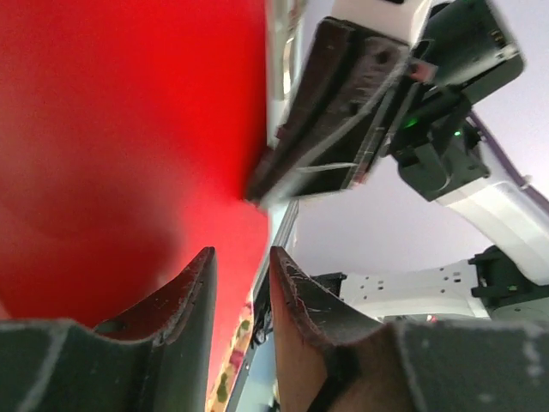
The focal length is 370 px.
### Depth estimate for pixel (445, 27), please. I need it in millimetres.
271 mm.

### Can you estimate how far pixel (243, 160) is from pixel (528, 336)? I need it in millimetres.
202 mm.

### Camera distance of pixel (528, 336)? I need it in millimetres.
34 mm.

